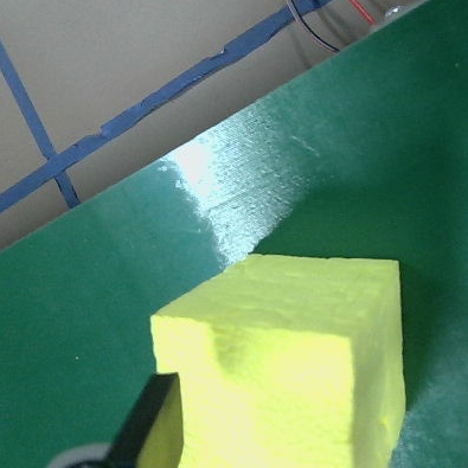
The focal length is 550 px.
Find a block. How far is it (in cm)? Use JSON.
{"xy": [292, 363], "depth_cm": 14.4}
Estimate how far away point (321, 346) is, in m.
0.14
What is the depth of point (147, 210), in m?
0.22
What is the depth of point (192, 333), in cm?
15.4
